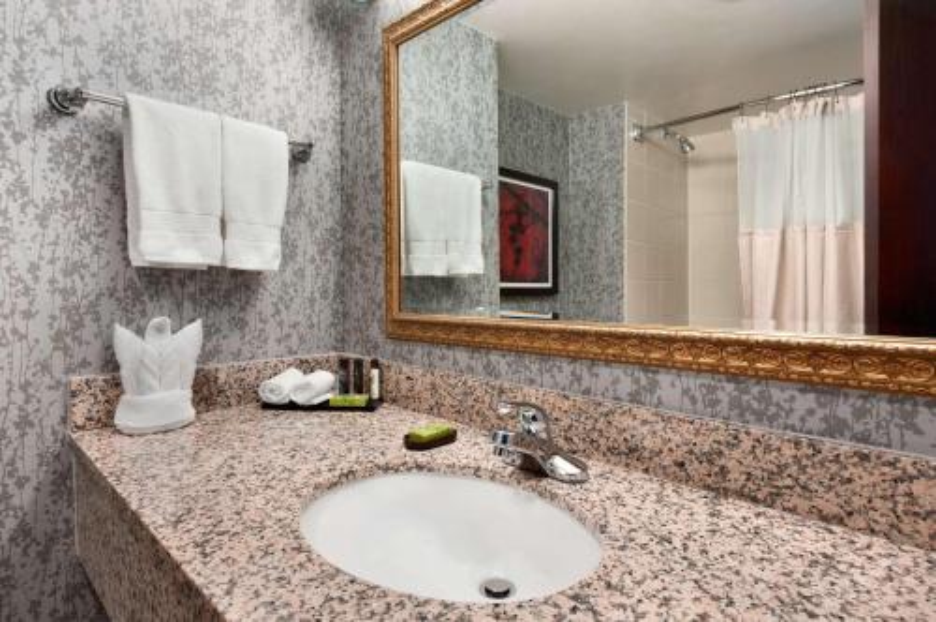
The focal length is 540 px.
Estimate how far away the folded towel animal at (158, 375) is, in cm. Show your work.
Edges: (157, 317), (157, 432)
Physical size ≈ 23.8 cm
Apparent size = 432 - 317 = 115 px
Depth = focal length × physical size / apparent size = 540 × 23.8 / 115 = 111.8 cm
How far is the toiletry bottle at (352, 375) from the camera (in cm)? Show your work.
Edges: (352, 357), (351, 393)
Physical size ≈ 9.5 cm
Apparent size = √((352 - 351)² + (393 - 357)²) = 36 px
Depth = focal length × physical size / apparent size = 540 × 9.5 / 36 = 142.5 cm
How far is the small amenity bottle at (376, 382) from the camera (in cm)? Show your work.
Edges: (376, 358), (376, 401)
Physical size ≈ 10.9 cm
Apparent size = 401 - 358 = 43 px
Depth = focal length × physical size / apparent size = 540 × 10.9 / 43 = 136.9 cm
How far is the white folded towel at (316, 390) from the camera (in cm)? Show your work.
Edges: (290, 397), (336, 378)
Physical size ≈ 12.4 cm
Apparent size = √((336 - 290)² + (397 - 378)²) = 50 px
Depth = focal length × physical size / apparent size = 540 × 12.4 / 50 = 133.9 cm
